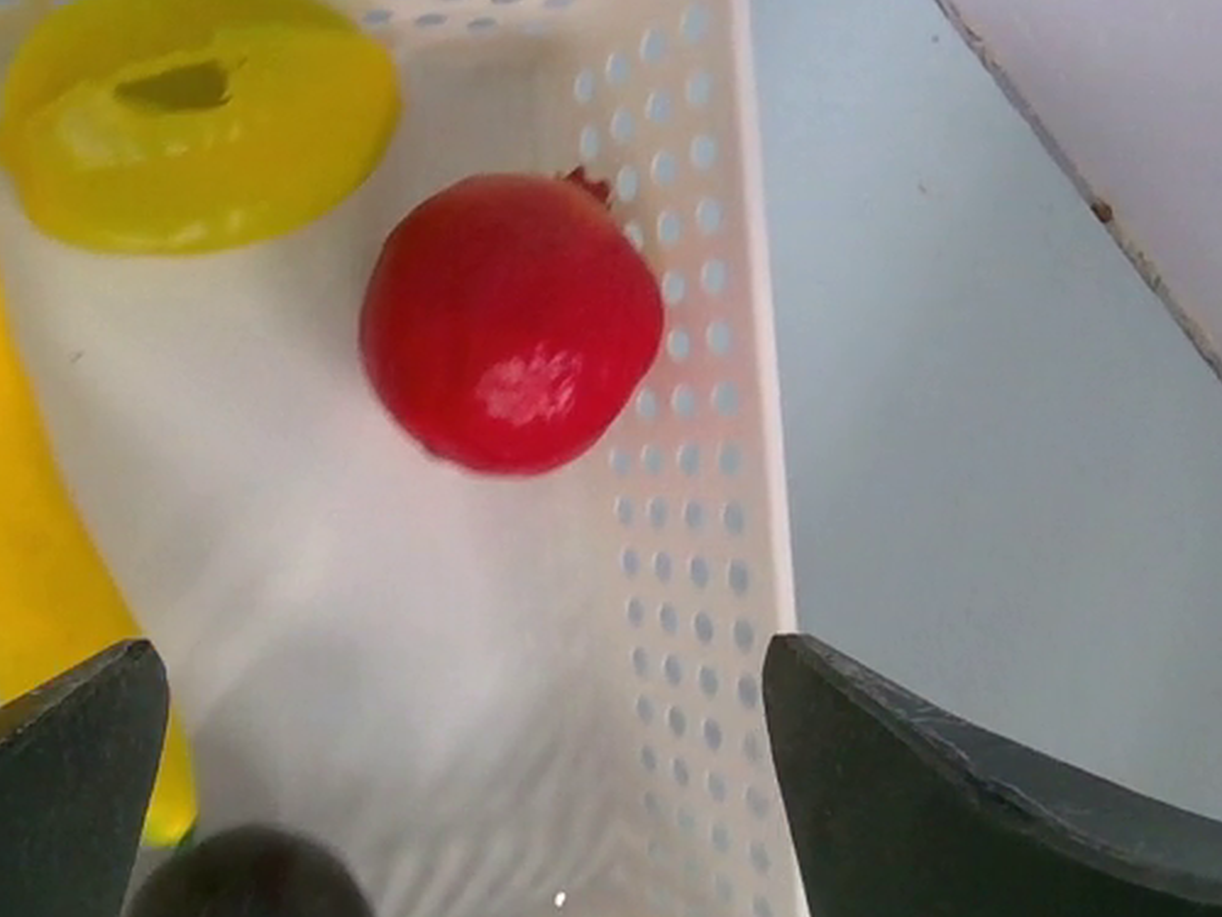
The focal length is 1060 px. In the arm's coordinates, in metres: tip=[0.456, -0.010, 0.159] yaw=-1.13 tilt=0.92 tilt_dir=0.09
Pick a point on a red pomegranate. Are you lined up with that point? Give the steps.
Red pomegranate: pixel (512, 294)
Where the gripper would land if it went straight down: (242, 591)
Offset right in the picture ≈ 0.048 m
Offset up in the picture ≈ 0.070 m
Picture right, in the arm's axes = (cos(yaw), sin(yaw)) = (cos(-1.13), sin(-1.13)) = (0.427, -0.904)
Picture up, in the arm's axes = (-sin(yaw), cos(yaw)) = (0.904, 0.427)
Move = offset right × picture right + offset up × picture up = 0.048 × (0.427, -0.904) + 0.070 × (0.904, 0.427) = (0.084, -0.014) m
Target = tip + move = (0.456, -0.010) + (0.084, -0.014) = (0.540, -0.024) m
Distance to move = √(0.084² + (-0.014)²) = 0.085 m
Lined up (within 0.02 m)? 0.085 ≥ 0.02, so no
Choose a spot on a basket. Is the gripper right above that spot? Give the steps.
Basket: pixel (460, 644)
Where the gripper would land if it went straight down: (242, 591)
Offset right in the picture ≈ 0.064 m
Offset up in the picture ≈ -0.018 m
Picture right, in the arm's axes = (cos(yaw), sin(yaw)) = (cos(-1.13), sin(-1.13)) = (0.427, -0.904)
Picture up, in the arm's axes = (-sin(yaw), cos(yaw)) = (0.904, 0.427)
Move = offset right × picture right + offset up × picture up = 0.064 × (0.427, -0.904) + (-0.018) × (0.904, 0.427) = (0.011, -0.066) m
Target = tip + move = (0.456, -0.010) + (0.011, -0.066) = (0.467, -0.076) m
Distance to move = √(0.011² + (-0.066)²) = 0.067 m
Lined up (within 0.02 m)? 0.067 ≥ 0.02, so no
